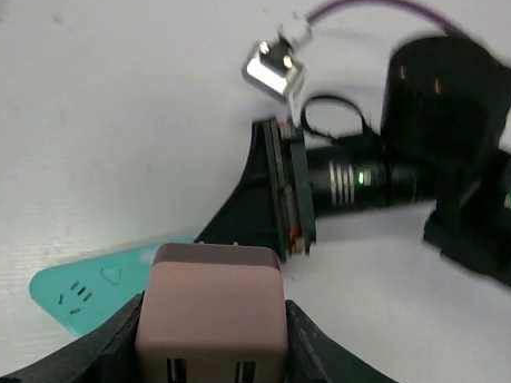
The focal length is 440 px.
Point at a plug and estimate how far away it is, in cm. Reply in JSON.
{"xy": [210, 320], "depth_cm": 11.5}
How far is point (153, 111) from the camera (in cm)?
39.4
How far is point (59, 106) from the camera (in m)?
0.373
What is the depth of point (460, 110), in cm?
24.2
